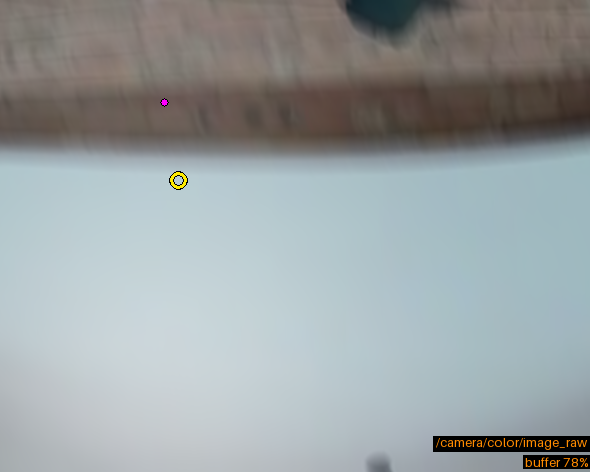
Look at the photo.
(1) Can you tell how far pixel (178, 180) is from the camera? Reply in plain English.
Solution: From the viewpoint of this photo, pixel (178, 180) is 69.4 cm away.
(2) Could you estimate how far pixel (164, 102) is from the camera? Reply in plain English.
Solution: From the lens, pixel (164, 102) is about 71.5 cm away.
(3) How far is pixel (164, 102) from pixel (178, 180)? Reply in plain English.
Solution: Straight-line distance, pixel (164, 102) to pixel (178, 180): 19.7 cm.
